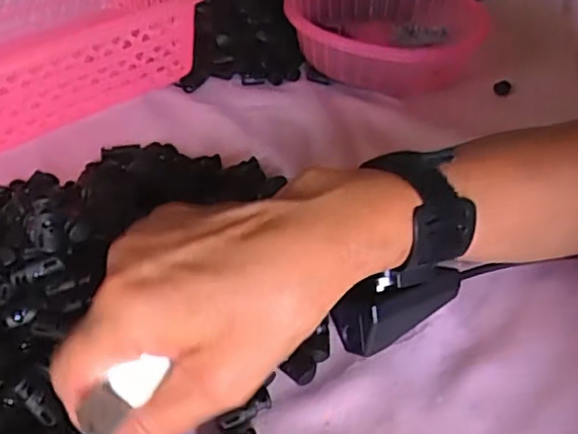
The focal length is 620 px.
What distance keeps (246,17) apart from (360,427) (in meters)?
0.404

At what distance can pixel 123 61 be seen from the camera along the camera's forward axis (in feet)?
1.474

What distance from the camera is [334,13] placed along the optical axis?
57.7 centimetres

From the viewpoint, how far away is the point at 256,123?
18.60 inches

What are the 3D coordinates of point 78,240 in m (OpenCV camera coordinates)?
(-0.108, 0.012, 0.324)

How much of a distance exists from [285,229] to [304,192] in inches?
1.00

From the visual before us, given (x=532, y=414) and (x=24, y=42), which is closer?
(x=532, y=414)

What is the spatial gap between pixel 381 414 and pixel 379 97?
280 mm

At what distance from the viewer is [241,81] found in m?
0.529

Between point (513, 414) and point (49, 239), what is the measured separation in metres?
0.244

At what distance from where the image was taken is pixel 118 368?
0.797 ft

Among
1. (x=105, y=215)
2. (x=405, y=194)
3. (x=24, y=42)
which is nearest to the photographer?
(x=405, y=194)

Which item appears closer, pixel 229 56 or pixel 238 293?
pixel 238 293

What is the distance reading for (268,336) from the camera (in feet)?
0.776

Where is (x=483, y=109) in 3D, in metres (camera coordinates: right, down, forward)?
(0.158, -0.088, 0.498)

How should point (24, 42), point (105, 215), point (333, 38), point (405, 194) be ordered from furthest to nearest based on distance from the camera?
point (24, 42), point (333, 38), point (105, 215), point (405, 194)

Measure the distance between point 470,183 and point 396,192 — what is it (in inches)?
1.71

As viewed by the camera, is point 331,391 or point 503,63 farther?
point 503,63

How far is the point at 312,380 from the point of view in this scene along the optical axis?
31.6 centimetres

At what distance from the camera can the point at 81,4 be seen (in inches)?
22.63

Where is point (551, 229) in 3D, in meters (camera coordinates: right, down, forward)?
(0.137, 0.007, 0.319)

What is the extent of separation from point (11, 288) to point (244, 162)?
0.572 ft

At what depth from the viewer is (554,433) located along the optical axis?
28.8cm
